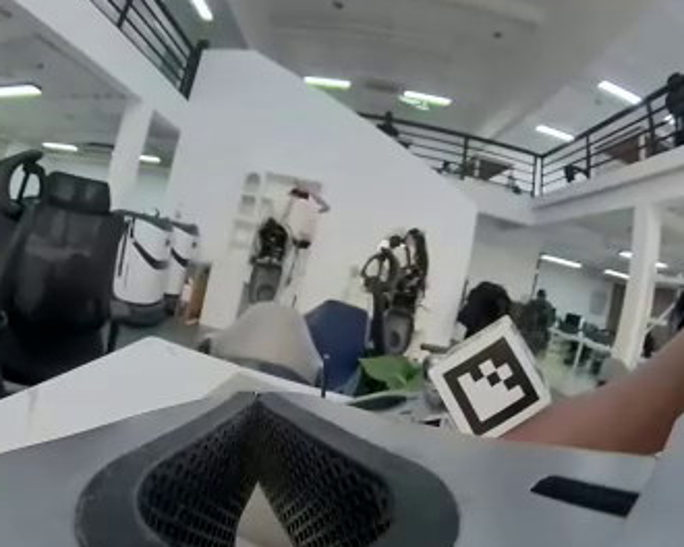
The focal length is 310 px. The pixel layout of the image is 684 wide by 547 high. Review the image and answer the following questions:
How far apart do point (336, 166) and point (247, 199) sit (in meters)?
1.151

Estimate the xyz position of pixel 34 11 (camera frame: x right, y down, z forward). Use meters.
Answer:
(-2.037, -1.891, 1.042)

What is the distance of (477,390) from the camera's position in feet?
0.755

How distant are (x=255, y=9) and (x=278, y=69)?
2.806 metres

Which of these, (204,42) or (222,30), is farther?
(222,30)

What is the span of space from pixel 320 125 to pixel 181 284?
2.568m

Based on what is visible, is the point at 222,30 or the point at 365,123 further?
the point at 222,30

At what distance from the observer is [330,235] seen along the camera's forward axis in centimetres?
367.0

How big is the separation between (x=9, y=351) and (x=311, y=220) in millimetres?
3071

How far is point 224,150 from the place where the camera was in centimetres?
353.4

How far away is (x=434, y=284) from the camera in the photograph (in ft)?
12.666

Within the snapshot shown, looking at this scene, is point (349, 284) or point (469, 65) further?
point (469, 65)

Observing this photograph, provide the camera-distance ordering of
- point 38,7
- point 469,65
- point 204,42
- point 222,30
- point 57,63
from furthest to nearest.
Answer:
point 469,65, point 222,30, point 204,42, point 57,63, point 38,7

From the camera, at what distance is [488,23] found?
5.037 metres

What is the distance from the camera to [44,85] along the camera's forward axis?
8.123 ft

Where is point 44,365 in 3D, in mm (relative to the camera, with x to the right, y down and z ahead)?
(-1199, 438, 913)

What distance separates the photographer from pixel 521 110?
665.1 cm

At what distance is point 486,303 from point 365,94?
688.8cm

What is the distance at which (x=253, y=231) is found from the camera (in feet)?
11.594

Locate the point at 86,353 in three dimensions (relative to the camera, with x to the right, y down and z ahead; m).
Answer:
(-1.112, 0.399, 1.085)

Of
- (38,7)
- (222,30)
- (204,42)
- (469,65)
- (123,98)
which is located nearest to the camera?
(38,7)

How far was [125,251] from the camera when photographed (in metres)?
2.305

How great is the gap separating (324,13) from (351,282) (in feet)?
18.255
